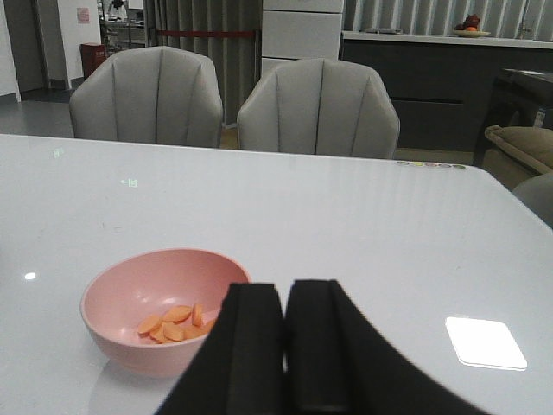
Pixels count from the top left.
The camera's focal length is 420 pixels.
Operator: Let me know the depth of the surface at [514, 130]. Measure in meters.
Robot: About 1.523m
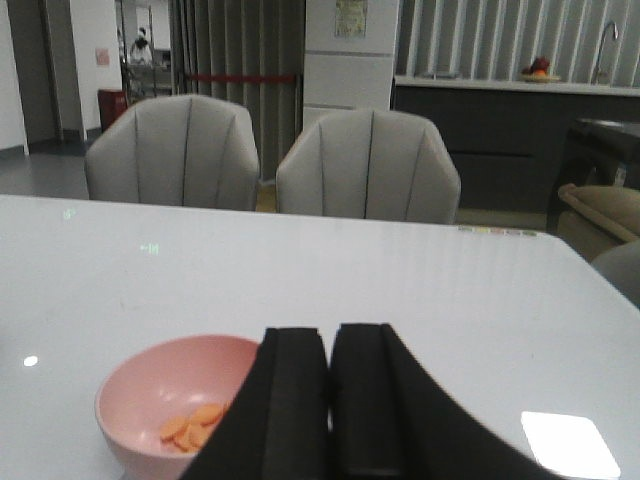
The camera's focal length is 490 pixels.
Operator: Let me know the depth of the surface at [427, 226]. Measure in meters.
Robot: About 0.904m
